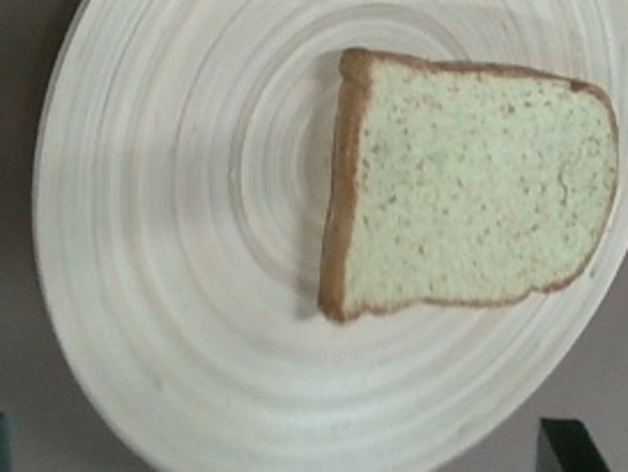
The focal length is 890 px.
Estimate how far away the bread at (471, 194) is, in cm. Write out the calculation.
Actual span ~ 11.0 cm
Endpoints: (461, 305), (484, 64)
Apparent span = sqrt((484 - 461)**2 + (305 - 64)**2) = 242 px
Depth = focal length * actual span / apparent span = 890 * 11.0 / 242 = 40.5 cm
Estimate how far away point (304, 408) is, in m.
0.389
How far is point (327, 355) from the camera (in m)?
0.396
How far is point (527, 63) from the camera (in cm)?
41.5
